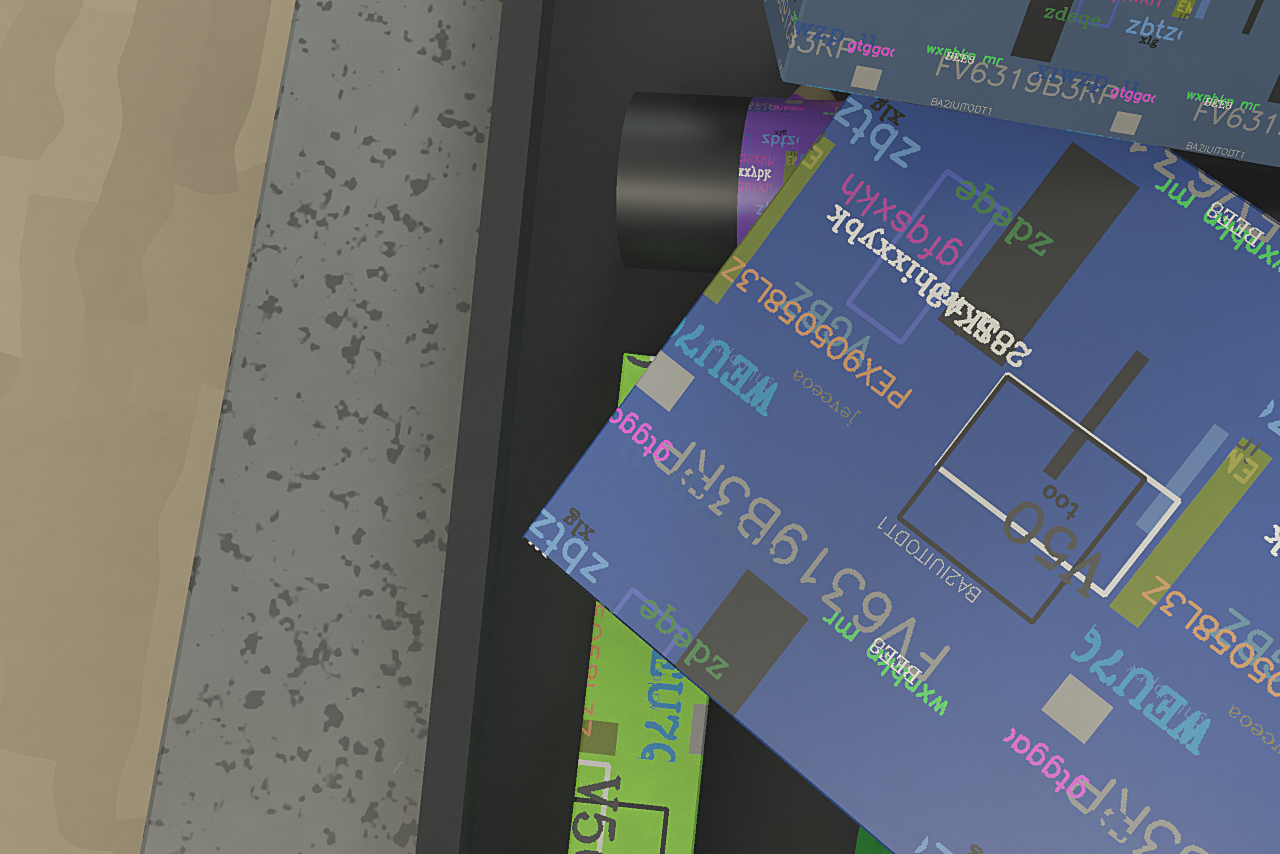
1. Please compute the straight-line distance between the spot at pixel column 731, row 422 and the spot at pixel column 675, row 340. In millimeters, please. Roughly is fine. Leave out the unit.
31
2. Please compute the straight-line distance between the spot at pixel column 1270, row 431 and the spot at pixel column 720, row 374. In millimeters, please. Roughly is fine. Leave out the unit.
158
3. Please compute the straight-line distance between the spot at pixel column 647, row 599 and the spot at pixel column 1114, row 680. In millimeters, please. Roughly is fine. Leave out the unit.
138
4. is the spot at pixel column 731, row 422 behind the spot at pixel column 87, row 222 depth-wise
no
